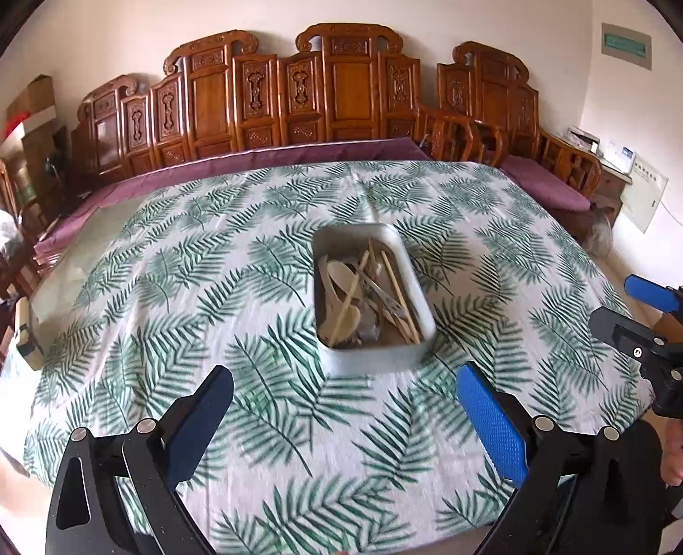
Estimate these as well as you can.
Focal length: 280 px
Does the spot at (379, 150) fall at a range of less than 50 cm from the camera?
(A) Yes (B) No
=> B
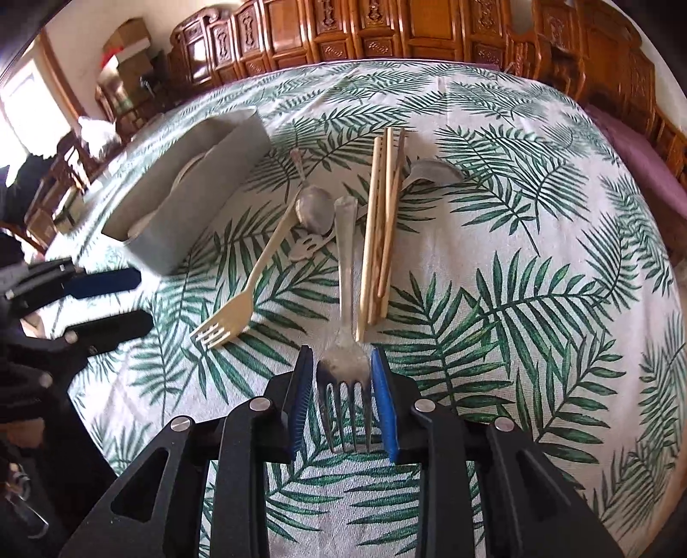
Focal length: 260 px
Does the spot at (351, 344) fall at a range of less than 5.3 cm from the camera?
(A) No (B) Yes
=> A
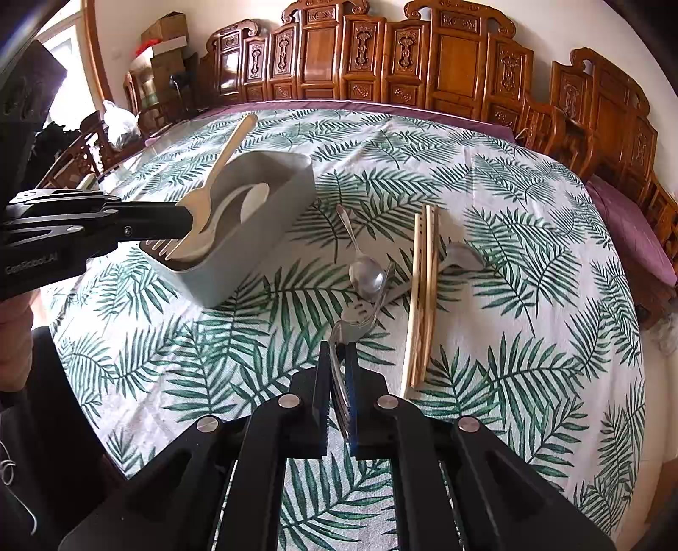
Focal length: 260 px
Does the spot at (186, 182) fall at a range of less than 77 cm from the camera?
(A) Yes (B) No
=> A
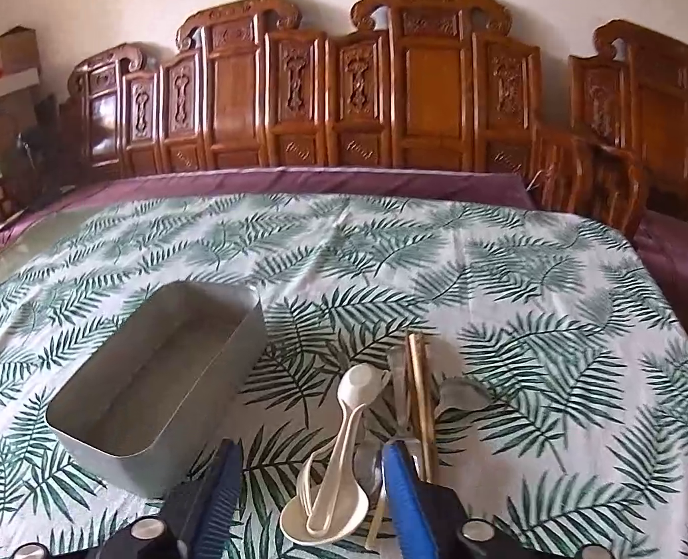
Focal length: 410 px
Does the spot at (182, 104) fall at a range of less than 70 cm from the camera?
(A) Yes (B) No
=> B
